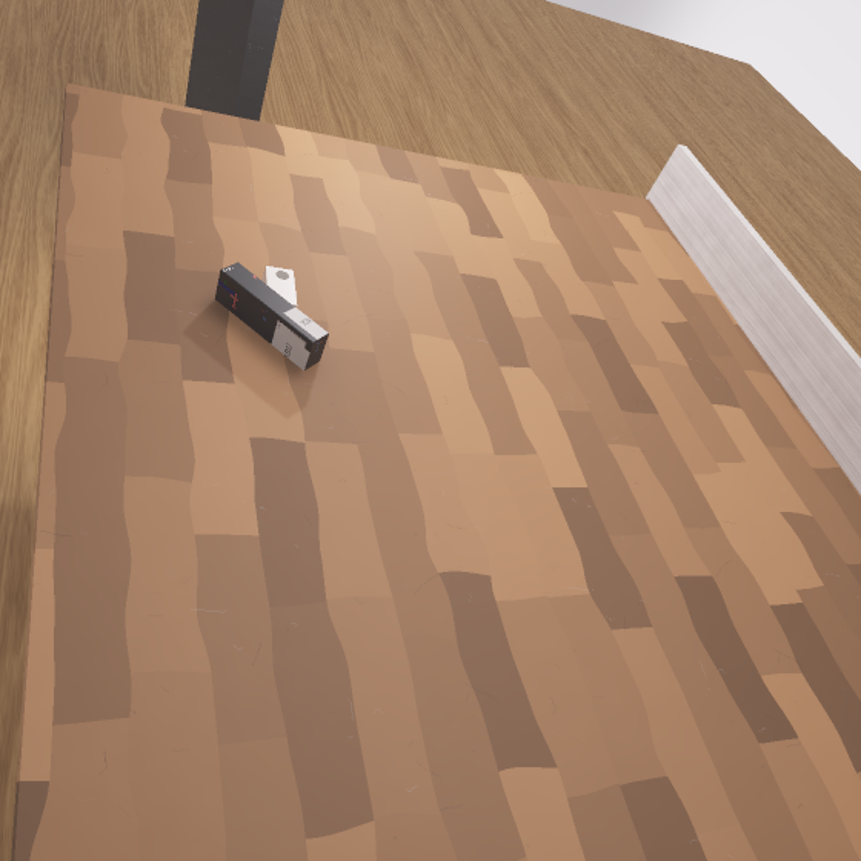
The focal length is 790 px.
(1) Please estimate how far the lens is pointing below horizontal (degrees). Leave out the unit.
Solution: 43
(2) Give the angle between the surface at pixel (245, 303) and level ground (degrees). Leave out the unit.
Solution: 90
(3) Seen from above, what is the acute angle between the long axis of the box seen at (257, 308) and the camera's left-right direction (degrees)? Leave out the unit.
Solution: 35
